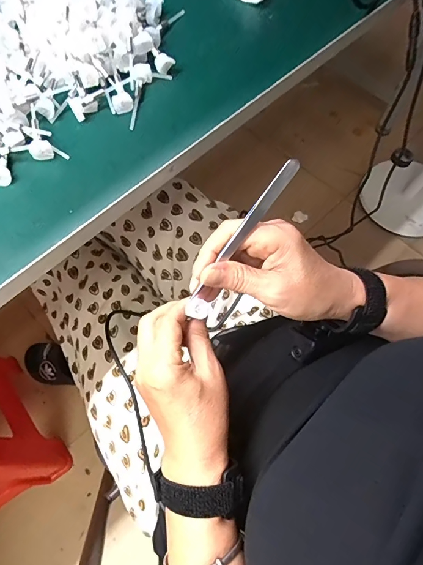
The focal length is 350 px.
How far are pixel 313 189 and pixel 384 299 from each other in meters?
0.909

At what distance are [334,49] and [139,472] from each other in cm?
50.1

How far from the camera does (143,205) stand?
0.490 meters

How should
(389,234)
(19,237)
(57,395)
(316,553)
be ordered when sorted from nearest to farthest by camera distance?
(316,553), (19,237), (57,395), (389,234)

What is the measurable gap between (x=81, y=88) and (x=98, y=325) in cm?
27.2

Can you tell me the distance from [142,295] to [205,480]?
30.1cm

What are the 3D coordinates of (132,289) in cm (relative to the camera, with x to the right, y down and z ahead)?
(-11.5, 1.2, 51.3)

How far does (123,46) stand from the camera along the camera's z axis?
351 mm

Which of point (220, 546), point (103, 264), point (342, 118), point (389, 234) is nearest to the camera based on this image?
point (220, 546)

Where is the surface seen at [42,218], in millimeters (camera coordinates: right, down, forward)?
(-142, -53, 298)

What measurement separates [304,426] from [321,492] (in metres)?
0.051

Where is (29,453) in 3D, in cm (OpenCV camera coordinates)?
(-38.6, 36.3, 71.4)

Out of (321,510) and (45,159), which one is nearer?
(321,510)

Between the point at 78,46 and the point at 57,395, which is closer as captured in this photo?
the point at 78,46

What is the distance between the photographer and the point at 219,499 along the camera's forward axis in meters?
0.248

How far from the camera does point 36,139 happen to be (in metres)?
0.320

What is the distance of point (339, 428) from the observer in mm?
244

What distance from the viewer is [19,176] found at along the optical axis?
0.315 metres

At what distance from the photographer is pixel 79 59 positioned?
35.0cm

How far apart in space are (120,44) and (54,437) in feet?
2.853

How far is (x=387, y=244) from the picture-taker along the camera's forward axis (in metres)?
1.117

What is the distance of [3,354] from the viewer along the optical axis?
0.930 metres

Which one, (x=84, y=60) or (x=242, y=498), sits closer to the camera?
(x=242, y=498)
